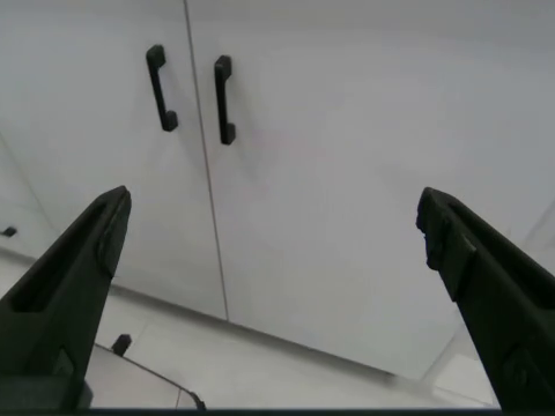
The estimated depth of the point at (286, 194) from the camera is 19.4 inches.
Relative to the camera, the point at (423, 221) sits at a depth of 5.0 inches.
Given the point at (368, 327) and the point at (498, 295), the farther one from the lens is the point at (368, 327).
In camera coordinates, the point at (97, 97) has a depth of 18.7 inches.
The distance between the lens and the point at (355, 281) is 22.4 inches.
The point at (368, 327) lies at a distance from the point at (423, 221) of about 22.0 inches.
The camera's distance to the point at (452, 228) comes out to 4.2 inches.
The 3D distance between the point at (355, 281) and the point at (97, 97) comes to 17.3 inches.
